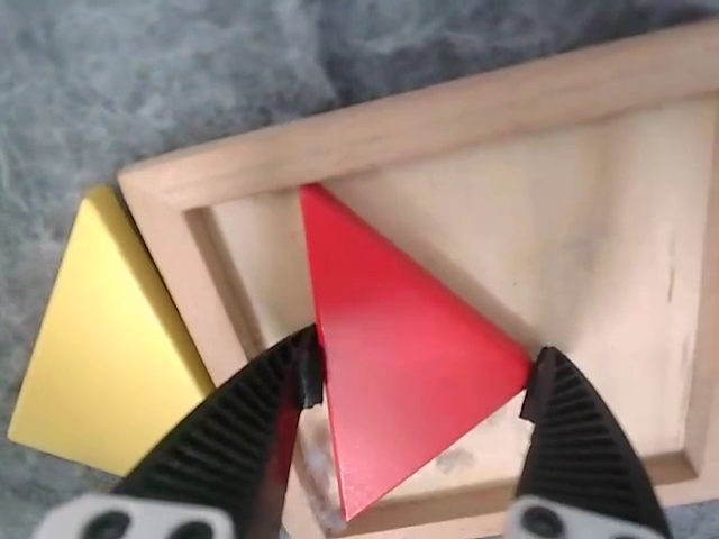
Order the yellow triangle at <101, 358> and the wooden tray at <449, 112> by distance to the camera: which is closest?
wooden tray
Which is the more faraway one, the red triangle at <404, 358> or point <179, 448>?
red triangle at <404, 358>
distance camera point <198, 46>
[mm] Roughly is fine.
87
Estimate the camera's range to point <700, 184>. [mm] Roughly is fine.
103
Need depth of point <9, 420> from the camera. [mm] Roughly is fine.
129
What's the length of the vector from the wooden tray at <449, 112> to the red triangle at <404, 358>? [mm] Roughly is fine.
57
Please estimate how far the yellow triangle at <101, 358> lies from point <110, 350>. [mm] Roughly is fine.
3
